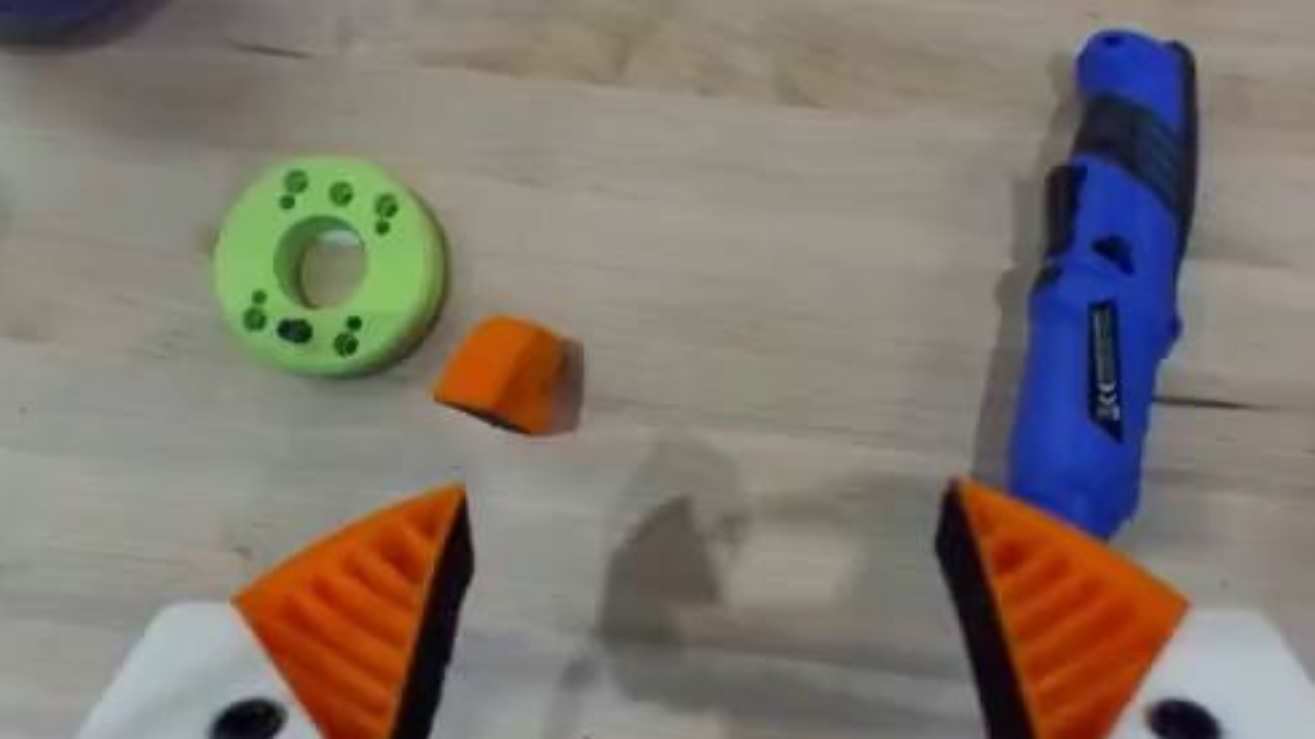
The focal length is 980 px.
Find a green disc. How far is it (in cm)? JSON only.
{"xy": [320, 196], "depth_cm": 39.1}
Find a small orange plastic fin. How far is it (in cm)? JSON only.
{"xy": [510, 357], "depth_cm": 33.2}
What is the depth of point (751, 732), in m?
0.389
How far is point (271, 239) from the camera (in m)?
0.390
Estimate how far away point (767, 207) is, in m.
0.404
